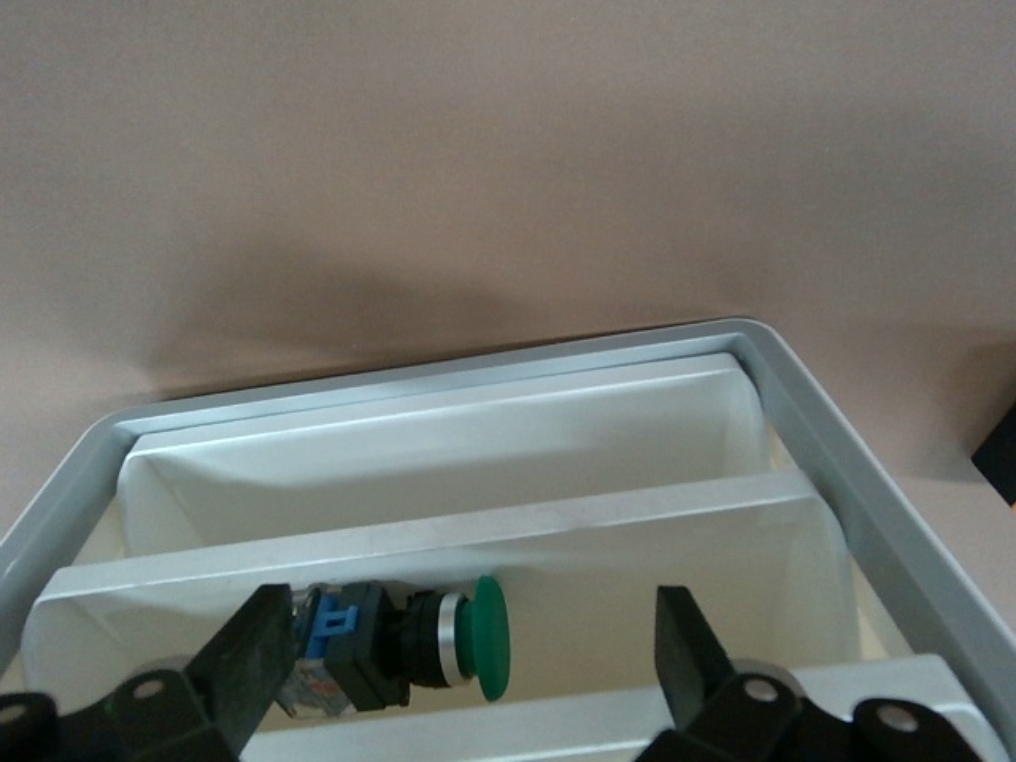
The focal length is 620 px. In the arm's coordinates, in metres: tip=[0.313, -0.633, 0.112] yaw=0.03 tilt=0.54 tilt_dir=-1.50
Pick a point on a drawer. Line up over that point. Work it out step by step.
Drawer: at (477, 532)
Spot straight below the gripper: (476, 526)
Offset right in the image: about 0.000 m
Offset up in the image: about -0.004 m
Image right, in the arm's axes = (cos(yaw), sin(yaw)) = (cos(0.03), sin(0.03)) = (1.000, 0.030)
Image up, in the arm's axes = (-sin(yaw), cos(yaw)) = (-0.030, 1.000)
Move = offset right * image right + offset up * image up = 0.000 * (1.000, 0.030) + (-0.004) * (-0.030, 1.000) = (0.000, -0.004) m
Goal = tip + move = (0.313, -0.633) + (0.000, -0.004) = (0.313, -0.637) m
Distance to move = sqrt(0.000^2 + (-0.004)^2) = 0.004 m
Lined up before the move (within 0.02 m)? 0.004 < 0.02, so yes
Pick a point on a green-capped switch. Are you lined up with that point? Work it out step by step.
Green-capped switch: at (416, 642)
Spot straight below the gripper: (476, 526)
Offset right in the image: about -0.021 m
Offset up in the image: about -0.030 m
Image right, in the arm's axes = (cos(yaw), sin(yaw)) = (cos(0.03), sin(0.03)) = (1.000, 0.030)
Image up, in the arm's axes = (-sin(yaw), cos(yaw)) = (-0.030, 1.000)
Move = offset right * image right + offset up * image up = -0.021 * (1.000, 0.030) + (-0.030) * (-0.030, 1.000) = (-0.020, -0.031) m
Goal = tip + move = (0.313, -0.633) + (-0.020, -0.031) = (0.293, -0.664) m
Distance to move = sqrt((-0.020)^2 + (-0.031)^2) = 0.037 m
Lined up (within 0.02 m)? 0.037 >= 0.02, so no
